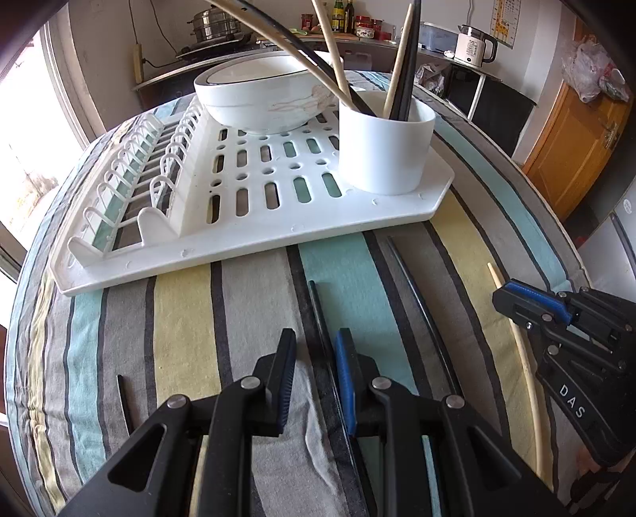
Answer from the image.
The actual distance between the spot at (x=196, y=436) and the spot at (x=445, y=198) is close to twenty-three centimetres.
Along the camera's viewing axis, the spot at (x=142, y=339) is thirteen centimetres out.
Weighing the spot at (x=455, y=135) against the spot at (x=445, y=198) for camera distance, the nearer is the spot at (x=445, y=198).
